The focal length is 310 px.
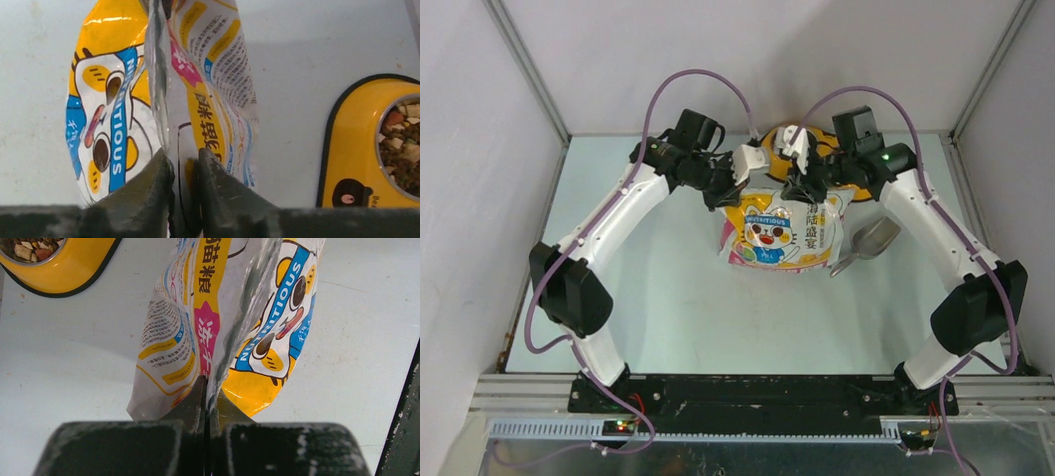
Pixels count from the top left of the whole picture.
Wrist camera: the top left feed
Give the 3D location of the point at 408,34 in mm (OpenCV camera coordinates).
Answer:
(302, -129, 487)

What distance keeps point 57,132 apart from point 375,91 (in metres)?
0.42

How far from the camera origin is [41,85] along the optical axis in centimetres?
36.9

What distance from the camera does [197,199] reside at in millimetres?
137

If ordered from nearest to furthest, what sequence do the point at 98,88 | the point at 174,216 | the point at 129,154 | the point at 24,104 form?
the point at 174,216, the point at 129,154, the point at 98,88, the point at 24,104

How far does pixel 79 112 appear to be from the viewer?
0.788 ft

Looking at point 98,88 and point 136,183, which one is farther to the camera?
point 98,88

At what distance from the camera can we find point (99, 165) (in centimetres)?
20.3

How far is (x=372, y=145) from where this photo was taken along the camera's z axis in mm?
400

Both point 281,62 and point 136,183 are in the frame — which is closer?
point 136,183

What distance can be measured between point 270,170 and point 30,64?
341mm

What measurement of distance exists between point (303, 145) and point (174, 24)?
0.956ft

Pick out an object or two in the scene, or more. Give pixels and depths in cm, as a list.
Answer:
- yellow feeder (353, 152): 41.0 cm
- bag (166, 88): 14.1 cm

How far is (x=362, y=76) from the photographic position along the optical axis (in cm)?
46.2

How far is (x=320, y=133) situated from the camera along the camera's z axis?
1.438 ft

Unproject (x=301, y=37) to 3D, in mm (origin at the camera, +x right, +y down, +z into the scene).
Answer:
(131, -118, 450)

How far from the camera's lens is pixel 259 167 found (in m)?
0.41

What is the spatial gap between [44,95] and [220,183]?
1.140 ft
